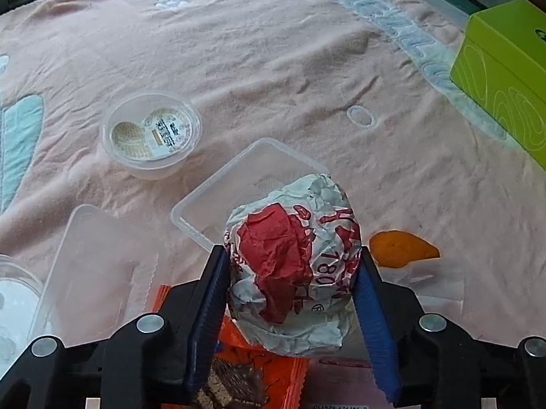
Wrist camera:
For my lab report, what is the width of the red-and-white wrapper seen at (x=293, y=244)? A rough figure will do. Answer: About 4 cm.
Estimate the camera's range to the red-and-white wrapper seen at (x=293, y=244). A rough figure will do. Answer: About 11 cm.
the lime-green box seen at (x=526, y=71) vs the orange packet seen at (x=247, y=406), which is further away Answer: The lime-green box.
